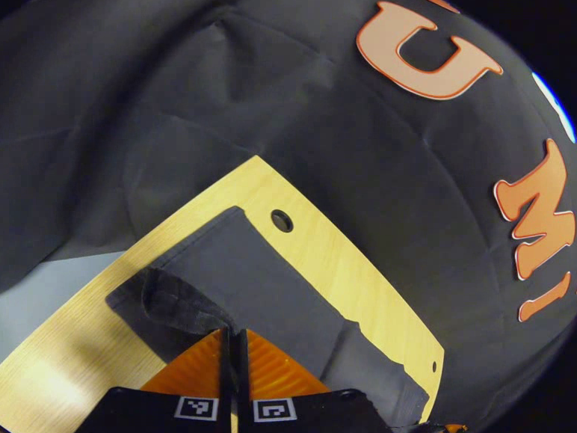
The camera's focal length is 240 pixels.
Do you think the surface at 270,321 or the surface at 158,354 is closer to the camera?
The surface at 158,354
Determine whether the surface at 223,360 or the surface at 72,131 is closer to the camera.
The surface at 223,360
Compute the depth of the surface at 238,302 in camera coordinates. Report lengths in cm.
30.3cm
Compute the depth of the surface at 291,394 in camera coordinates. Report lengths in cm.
6.8cm
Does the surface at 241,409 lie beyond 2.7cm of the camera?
Yes
